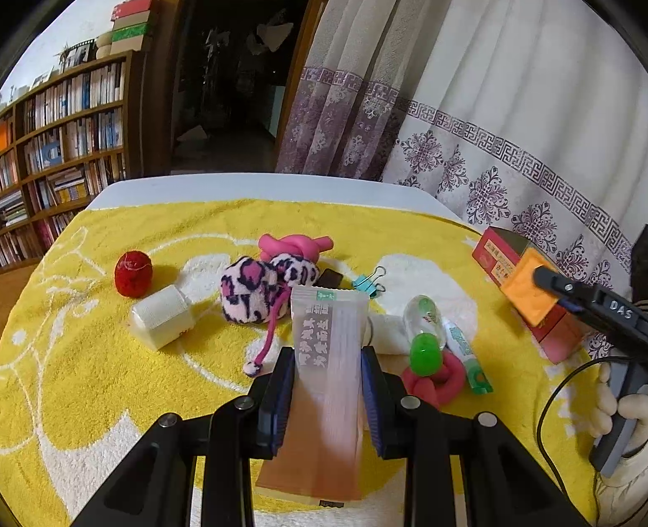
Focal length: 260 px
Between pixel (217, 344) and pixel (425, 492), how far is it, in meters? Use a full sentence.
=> The distance of pixel (425, 492) from pixel (217, 344) is about 0.173 meters.
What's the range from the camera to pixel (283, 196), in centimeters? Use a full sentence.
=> Looking through the camera, pixel (283, 196) is about 41.4 centimeters away.
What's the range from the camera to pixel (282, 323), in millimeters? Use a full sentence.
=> From where the picture was taken, pixel (282, 323) is about 204 millimeters away.
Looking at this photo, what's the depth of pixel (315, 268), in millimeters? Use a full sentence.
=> From the lens, pixel (315, 268) is about 222 millimeters away.
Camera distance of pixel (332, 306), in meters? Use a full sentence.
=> The z-distance from the camera to pixel (332, 306) is 0.123 meters.
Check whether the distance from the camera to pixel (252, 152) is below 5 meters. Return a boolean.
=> True
